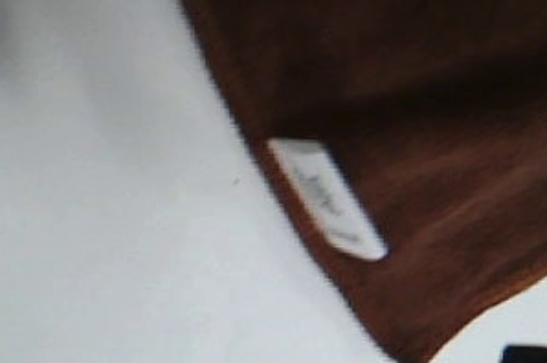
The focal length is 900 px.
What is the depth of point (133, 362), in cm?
23.2
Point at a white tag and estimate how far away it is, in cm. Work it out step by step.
Location: (307, 165)
Edge pixels: (292, 139), (366, 260)
Size in the image = √((366 − 292)² + (260 − 139)²) = 142 px
Physical size ≈ 3.5 cm
Distance from the camera = focal length × physical size / size in the image = 900 × 3.5 / 142 = 22.2 cm
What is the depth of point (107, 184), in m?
0.21
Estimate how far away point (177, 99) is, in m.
0.20
